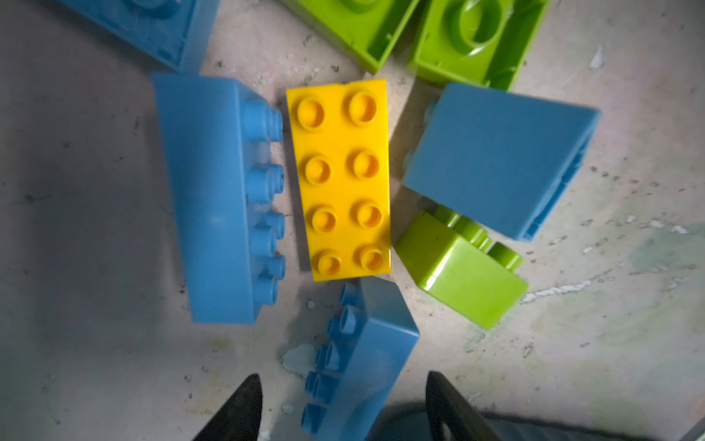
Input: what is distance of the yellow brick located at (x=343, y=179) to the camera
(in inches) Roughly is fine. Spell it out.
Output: three inches
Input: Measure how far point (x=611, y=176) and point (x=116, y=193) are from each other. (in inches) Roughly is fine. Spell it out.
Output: eight inches
